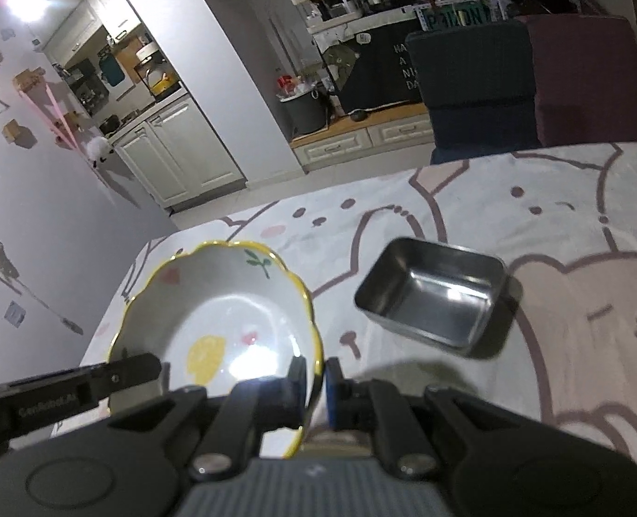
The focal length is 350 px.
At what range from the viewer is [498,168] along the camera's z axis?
45.9cm

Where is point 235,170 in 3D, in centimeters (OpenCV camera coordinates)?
(-61.2, -65.6, 245.4)

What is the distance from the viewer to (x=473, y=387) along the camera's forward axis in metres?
0.27

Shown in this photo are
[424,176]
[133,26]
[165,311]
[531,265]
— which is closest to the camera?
[165,311]

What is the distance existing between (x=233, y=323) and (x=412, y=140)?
2.08 m

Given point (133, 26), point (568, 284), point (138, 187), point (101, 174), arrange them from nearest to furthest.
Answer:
point (568, 284)
point (101, 174)
point (138, 187)
point (133, 26)

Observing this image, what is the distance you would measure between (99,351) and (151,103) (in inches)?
89.36

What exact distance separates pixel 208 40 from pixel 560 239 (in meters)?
2.06

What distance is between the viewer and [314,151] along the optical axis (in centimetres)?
220.6

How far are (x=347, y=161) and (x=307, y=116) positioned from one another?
39.6cm

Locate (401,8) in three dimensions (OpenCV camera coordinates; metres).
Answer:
(0.441, -1.351, 1.450)

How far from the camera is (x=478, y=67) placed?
85.1cm

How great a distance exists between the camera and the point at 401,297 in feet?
1.24

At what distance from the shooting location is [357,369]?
340 mm

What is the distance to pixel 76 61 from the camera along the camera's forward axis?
6.624ft

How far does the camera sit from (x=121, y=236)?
1.05m

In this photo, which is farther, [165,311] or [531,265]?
[531,265]

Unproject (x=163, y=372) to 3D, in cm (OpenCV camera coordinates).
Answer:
(-9.9, 7.1, 19.6)

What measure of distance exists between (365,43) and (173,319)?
1969 millimetres

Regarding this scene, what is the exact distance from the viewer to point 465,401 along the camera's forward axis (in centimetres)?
7.7

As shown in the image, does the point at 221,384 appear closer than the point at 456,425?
No

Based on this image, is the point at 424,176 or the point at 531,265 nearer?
the point at 531,265

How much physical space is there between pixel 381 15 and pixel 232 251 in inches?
75.65
